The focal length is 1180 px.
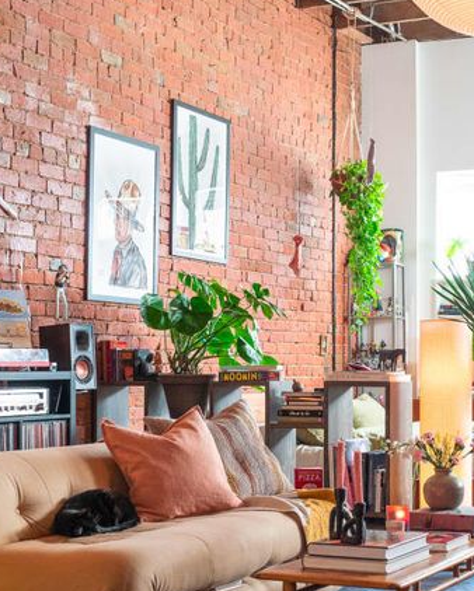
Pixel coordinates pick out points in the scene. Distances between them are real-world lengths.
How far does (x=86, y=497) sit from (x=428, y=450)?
1357 mm

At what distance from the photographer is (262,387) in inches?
276

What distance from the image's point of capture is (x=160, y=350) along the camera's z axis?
25.6 ft

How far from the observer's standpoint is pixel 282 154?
942 cm

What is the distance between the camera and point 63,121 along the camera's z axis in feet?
22.9

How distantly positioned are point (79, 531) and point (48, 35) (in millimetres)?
3412

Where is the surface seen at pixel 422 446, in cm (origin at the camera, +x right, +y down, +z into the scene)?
(74, 60, 468)

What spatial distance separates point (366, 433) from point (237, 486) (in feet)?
7.85

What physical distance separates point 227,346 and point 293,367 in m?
2.15

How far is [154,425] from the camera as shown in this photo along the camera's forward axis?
5.48 meters

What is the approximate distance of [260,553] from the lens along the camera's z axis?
4.61 m

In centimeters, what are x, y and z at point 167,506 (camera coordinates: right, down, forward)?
(-28, 86, 488)

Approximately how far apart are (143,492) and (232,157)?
4257 millimetres

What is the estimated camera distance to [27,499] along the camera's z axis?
4.49 meters

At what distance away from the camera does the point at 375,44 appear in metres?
10.6

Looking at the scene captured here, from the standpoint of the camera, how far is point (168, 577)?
398 cm

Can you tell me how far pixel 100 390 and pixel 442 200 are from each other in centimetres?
469

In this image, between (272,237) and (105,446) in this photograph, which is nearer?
(105,446)

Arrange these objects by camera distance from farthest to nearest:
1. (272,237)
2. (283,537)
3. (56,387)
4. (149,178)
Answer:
(272,237) > (149,178) > (56,387) > (283,537)

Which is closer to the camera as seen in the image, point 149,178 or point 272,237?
point 149,178

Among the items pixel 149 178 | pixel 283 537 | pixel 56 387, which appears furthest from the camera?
pixel 149 178

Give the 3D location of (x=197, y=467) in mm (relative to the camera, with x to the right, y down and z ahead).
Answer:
(-168, 731, 5059)

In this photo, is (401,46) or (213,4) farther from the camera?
(401,46)
